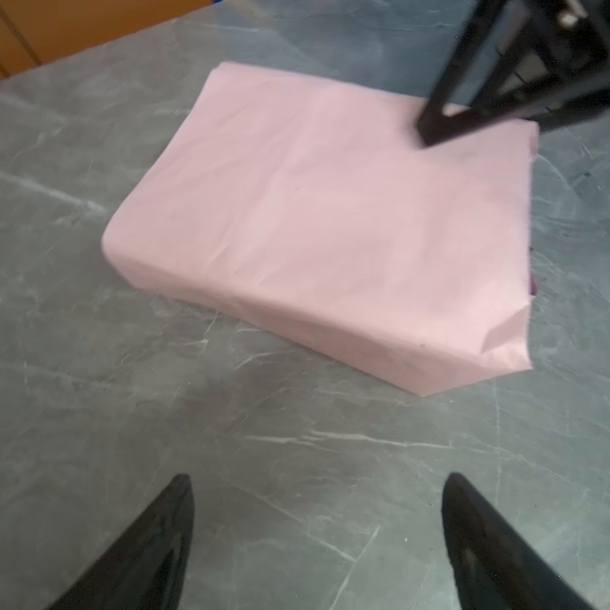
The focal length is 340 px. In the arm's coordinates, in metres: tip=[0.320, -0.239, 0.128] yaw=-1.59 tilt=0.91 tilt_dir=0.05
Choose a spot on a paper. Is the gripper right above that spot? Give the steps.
Paper: at (318, 221)
Where the gripper would land: (332, 485)
Offset right in the picture ≈ 0.000 m
Offset up in the picture ≈ 0.114 m
Picture right, in the arm's axes = (cos(yaw), sin(yaw)) = (cos(-1.59), sin(-1.59)) = (-0.019, -1.000)
Picture up, in the arm's axes = (-sin(yaw), cos(yaw)) = (1.000, -0.019)
Move = offset right * picture right + offset up * picture up = 0.000 * (-0.019, -1.000) + 0.114 * (1.000, -0.019) = (0.114, -0.002) m
Target = tip + move = (0.320, -0.239) + (0.114, -0.002) = (0.434, -0.241) m
Distance to move = sqrt(0.114^2 + (-0.002)^2) = 0.114 m
Lined up (within 0.02 m)? 0.114 >= 0.02, so no
